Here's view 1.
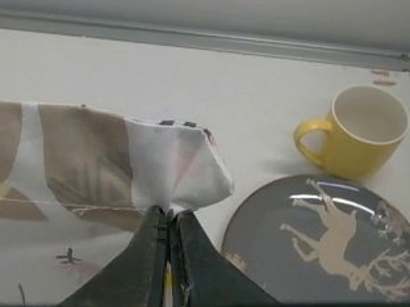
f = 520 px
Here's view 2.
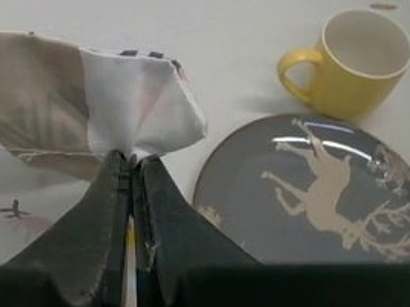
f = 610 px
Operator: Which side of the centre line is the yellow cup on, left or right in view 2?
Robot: Right.
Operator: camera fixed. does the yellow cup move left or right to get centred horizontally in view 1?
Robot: Left.
